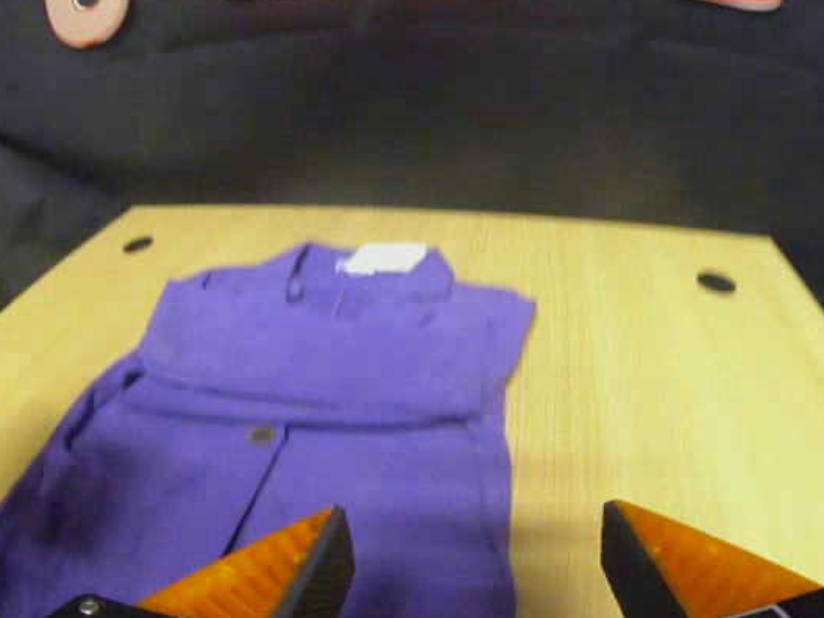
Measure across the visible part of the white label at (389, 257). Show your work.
Actual span ≈ 10.6 cm
Edges: (340, 260), (423, 256)
Span in pixels = √((423 - 340)² + (260 - 256)²) = 83 px
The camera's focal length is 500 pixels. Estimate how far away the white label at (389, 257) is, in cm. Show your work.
Depth = focal length · actual span / span in pixels = 500 · 10.6 / 83 = 63.9 cm
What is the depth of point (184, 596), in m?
0.085
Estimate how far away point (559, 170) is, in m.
0.646
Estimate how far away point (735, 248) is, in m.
0.659
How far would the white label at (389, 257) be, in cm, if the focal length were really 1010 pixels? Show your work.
Depth = focal length · actual span / span in pixels = 1010 · 10.6 / 83 = 129.0 cm
